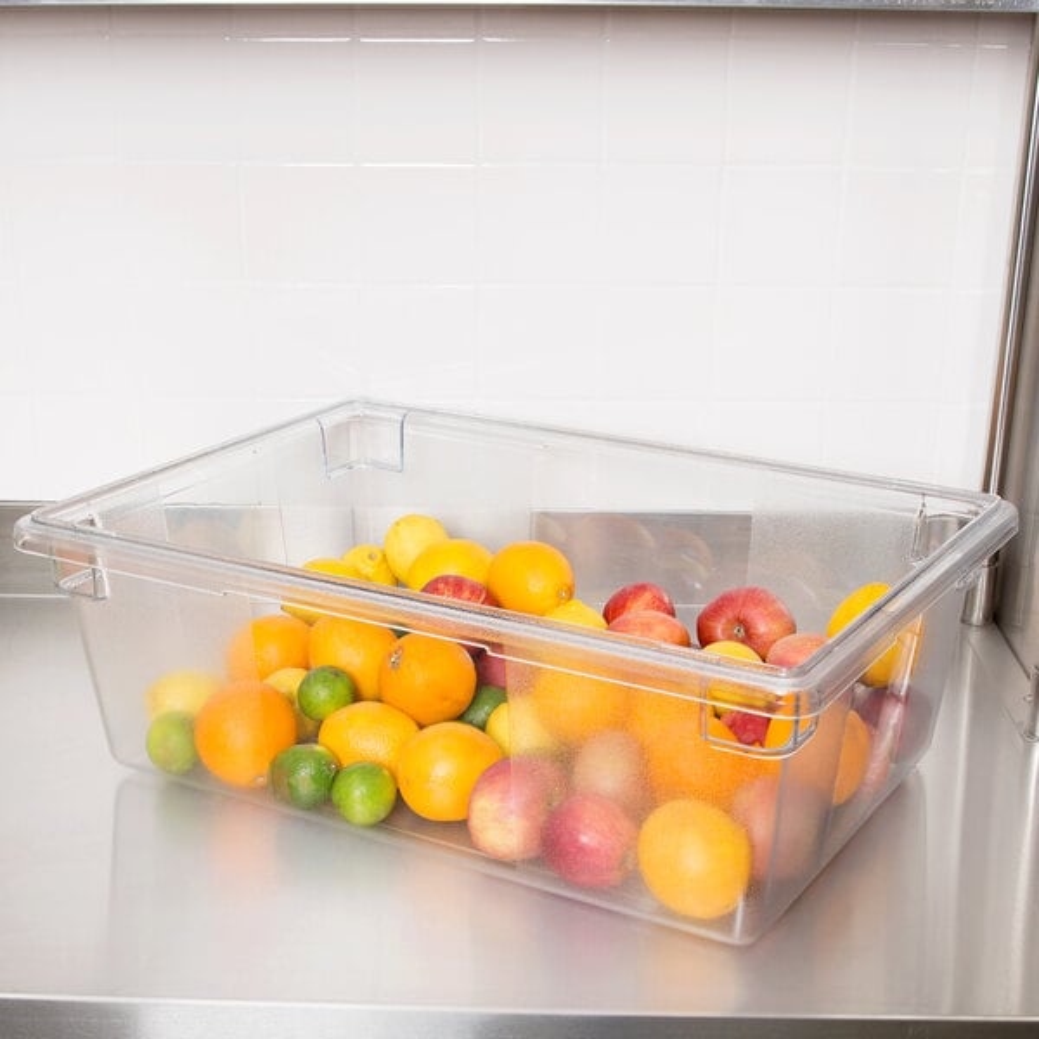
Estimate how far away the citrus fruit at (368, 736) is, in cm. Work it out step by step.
Edges: (319, 730), (418, 730)
Real size: about 6.5 cm
Size in pixels = 418 - 319 = 99 px
Focal length: about 1380 px
Depth = focal length * real size / size in pixels = 1380 * 6.5 / 99 = 90.6 cm
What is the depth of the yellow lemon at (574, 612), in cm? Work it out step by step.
Edges: (548, 615), (606, 626)
Real size: about 4.2 cm
Size in pixels = sqrt((606 - 548)^2 + (626 - 615)^2) = 59 px
Depth = focal length * real size / size in pixels = 1380 * 4.2 / 59 = 98.2 cm
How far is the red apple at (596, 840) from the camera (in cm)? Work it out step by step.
Edges: (590, 794), (590, 888)
Real size: about 5.5 cm
Size in pixels = 888 - 794 = 94 px
Depth = focal length * real size / size in pixels = 1380 * 5.5 / 94 = 80.7 cm
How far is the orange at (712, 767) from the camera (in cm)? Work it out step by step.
Edges: (646, 768), (767, 768)
Real size: about 6.8 cm
Size in pixels = 767 - 646 = 121 px
Depth = focal length * real size / size in pixels = 1380 * 6.8 / 121 = 77.6 cm
